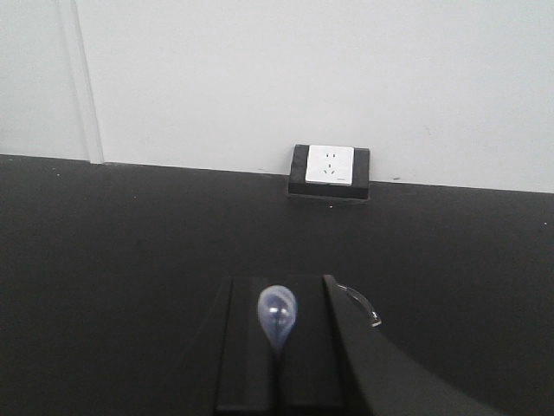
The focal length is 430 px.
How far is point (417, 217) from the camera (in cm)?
72.4
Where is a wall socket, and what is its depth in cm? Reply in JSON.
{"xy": [330, 165], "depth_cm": 80.2}
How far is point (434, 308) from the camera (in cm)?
51.4
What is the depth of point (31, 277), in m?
0.570
